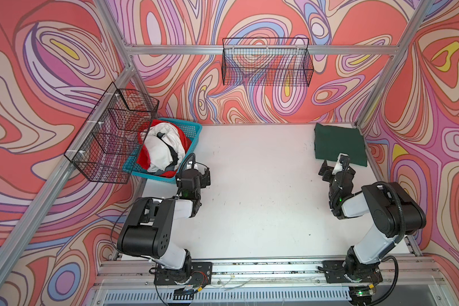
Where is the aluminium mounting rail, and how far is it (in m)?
(269, 283), 0.733 m
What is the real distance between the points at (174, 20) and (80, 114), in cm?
51.1
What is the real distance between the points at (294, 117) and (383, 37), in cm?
56.1
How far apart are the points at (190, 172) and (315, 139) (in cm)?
71.3
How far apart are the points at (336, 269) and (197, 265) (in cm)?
50.2
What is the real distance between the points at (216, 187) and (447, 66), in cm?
99.1
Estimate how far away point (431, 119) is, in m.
0.770
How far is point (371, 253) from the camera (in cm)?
59.0
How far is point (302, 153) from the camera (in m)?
1.102
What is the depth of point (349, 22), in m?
0.862
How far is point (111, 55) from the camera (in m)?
0.863
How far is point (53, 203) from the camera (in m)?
0.559
